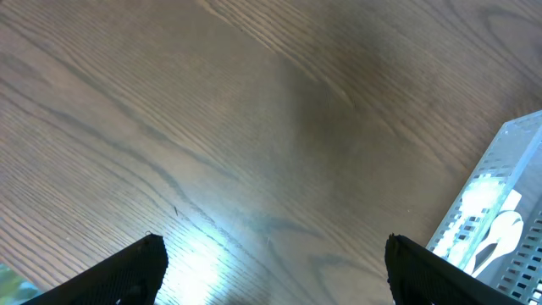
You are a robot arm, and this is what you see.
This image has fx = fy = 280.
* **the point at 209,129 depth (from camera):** 15 in
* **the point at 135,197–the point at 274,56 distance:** 11 in
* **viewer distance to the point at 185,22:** 16 in
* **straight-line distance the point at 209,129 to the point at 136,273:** 13 in
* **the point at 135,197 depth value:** 15 in
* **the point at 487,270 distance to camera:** 15 in
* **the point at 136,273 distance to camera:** 3 in
